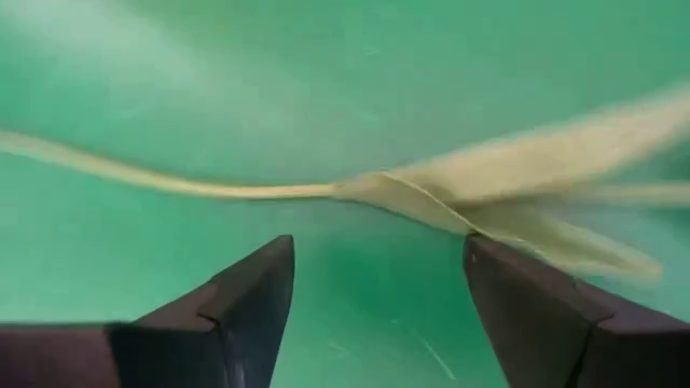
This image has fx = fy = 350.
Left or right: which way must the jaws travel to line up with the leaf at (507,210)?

For the leaf at (507,210), it's right.

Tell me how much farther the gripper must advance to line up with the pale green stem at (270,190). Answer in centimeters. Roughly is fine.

3 centimeters along the approach axis.

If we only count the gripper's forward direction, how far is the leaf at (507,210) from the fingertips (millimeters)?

About 12 millimeters, forward only.

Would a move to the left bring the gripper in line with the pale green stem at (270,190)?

Yes.

